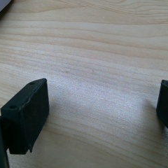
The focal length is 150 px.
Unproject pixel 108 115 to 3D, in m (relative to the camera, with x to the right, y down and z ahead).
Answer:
(0.016, 0.021, 0.101)

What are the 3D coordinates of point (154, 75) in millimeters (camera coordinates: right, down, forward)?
(54, -7, 114)

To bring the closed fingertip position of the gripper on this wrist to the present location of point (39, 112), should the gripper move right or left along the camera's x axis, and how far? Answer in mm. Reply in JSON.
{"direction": "left", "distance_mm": 36}

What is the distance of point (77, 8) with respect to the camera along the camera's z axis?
15.4 centimetres

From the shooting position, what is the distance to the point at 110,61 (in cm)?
12.2

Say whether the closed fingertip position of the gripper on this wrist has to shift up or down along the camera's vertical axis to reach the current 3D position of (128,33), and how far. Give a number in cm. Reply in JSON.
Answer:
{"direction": "up", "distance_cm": 5.1}

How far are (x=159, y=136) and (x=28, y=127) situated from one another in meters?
0.078

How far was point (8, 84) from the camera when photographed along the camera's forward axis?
4.53 inches

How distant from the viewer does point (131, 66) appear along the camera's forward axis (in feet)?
0.389

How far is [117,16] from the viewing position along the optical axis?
0.146m

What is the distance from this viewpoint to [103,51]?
127mm

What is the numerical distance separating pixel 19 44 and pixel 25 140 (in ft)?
0.312

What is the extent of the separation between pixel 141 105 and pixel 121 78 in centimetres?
2.5

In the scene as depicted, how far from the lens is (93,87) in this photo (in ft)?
0.365

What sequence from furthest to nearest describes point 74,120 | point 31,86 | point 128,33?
point 128,33, point 74,120, point 31,86

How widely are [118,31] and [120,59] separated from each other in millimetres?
32

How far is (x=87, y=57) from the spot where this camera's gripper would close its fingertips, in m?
0.032

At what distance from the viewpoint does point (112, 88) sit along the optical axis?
110 millimetres

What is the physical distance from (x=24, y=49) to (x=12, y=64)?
0.016 metres

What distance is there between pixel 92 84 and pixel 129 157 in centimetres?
5.3

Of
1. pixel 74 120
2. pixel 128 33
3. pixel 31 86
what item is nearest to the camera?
pixel 31 86

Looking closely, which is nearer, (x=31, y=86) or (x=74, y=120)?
(x=31, y=86)

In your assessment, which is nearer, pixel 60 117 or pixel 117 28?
pixel 60 117

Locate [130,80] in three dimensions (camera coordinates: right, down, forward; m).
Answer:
(0.035, -0.002, 0.113)

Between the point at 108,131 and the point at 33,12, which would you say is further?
the point at 33,12

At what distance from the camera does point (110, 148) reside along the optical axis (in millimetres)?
92

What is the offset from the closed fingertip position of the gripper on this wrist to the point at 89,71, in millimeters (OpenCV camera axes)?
(-9, -16, 6)
